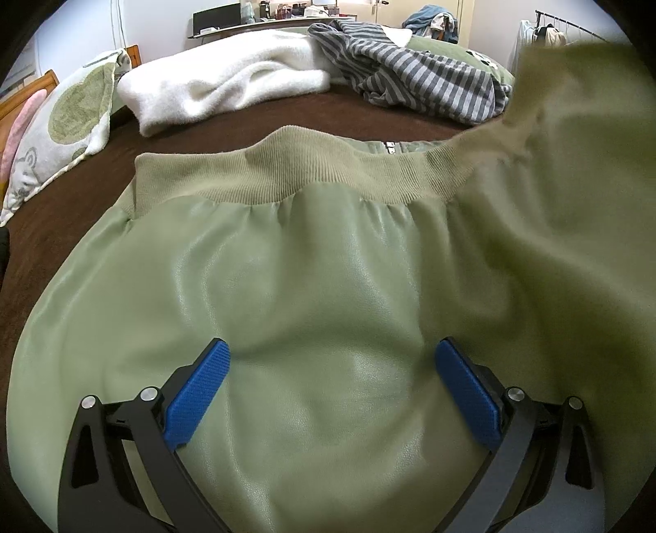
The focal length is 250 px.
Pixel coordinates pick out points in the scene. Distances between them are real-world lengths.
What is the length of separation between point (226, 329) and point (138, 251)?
0.080 m

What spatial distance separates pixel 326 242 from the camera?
121 mm

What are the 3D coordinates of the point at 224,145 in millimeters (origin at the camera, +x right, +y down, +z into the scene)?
(-127, -152, 258)

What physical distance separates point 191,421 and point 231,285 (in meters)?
0.070

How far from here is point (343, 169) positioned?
0.153m

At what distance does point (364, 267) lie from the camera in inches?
4.59

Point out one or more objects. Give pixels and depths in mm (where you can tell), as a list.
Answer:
- white blanket (230, 90): 315 mm
- patterned pillow (62, 131)
- large olive-green leather-look jacket (312, 263): 118 mm
- grey striped garment (414, 82): 286 mm

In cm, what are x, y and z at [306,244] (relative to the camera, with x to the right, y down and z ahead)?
(-1.2, -1.4, 12.5)

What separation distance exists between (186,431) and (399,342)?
9.4 centimetres

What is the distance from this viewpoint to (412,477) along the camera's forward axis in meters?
0.073

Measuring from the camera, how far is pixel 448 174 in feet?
0.522

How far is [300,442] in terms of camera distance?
86 mm

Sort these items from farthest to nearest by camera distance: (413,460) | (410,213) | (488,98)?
(488,98) → (410,213) → (413,460)

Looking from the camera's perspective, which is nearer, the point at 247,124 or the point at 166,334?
the point at 166,334

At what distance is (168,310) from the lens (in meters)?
0.106

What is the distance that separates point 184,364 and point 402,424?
0.100 metres

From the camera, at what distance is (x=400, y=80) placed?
30.3 cm
